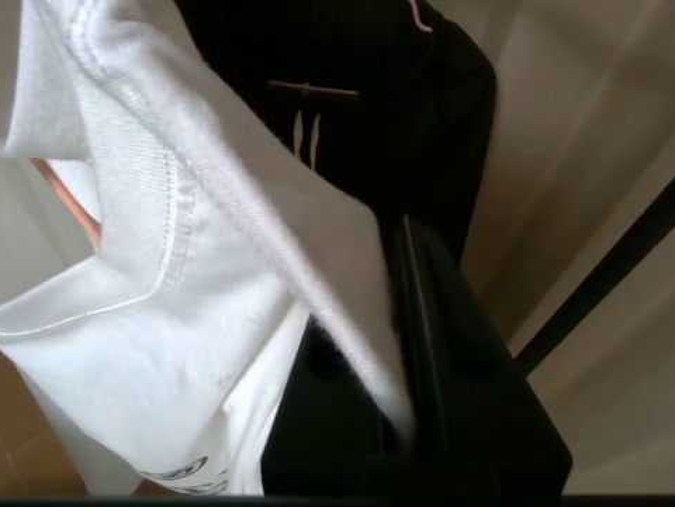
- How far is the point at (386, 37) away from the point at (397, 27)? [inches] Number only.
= 0.6
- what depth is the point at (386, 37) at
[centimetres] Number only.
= 48.5
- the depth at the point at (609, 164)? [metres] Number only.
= 0.518
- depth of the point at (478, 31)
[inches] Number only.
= 21.5
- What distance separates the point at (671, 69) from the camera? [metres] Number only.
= 0.418
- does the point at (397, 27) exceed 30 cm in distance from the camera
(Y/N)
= Y.
